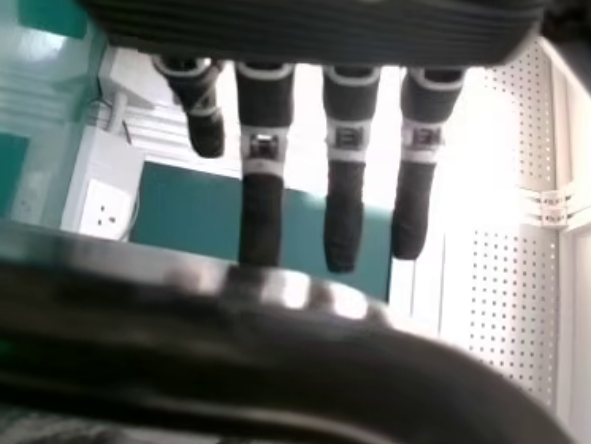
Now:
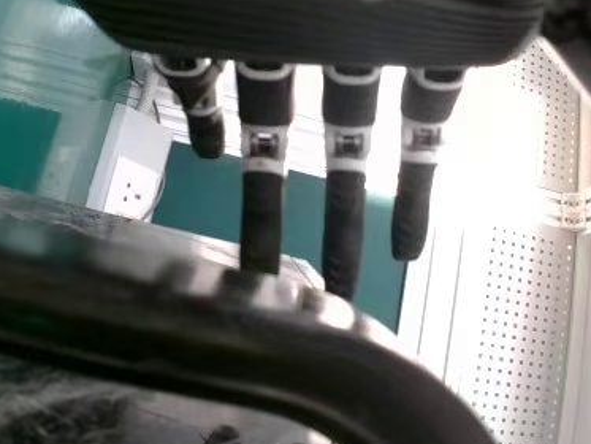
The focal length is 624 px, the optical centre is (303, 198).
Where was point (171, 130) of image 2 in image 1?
[144, 150]
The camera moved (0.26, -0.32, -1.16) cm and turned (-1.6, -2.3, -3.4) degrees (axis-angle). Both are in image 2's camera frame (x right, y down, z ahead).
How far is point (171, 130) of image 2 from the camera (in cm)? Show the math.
Same point in image 1: (144, 150)
Lens distortion: small
Without the rotation = (144, 150) rotated by (1.6, 2.3, 3.4) degrees = (174, 124)
Disparity in y = 124 − 130 = -6 px, too small to triangulate
Estimated depth ≈ 70.2 cm
